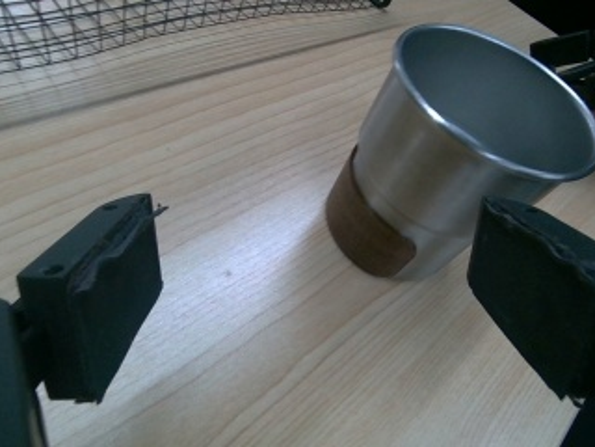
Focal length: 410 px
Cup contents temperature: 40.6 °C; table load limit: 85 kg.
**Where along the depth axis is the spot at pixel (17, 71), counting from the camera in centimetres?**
19.6 cm

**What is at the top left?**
It is a black wire-like mesh.

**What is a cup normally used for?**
It is normally used for holding drinks.

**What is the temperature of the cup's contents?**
The temperature of the cup's contents is 40.6 °C.

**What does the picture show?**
A metal cup with a brown band sits on a light wood-grain surface between two black gripper fingers, with black mesh in the background.

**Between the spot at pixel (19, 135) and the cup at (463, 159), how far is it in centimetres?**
18.3 cm

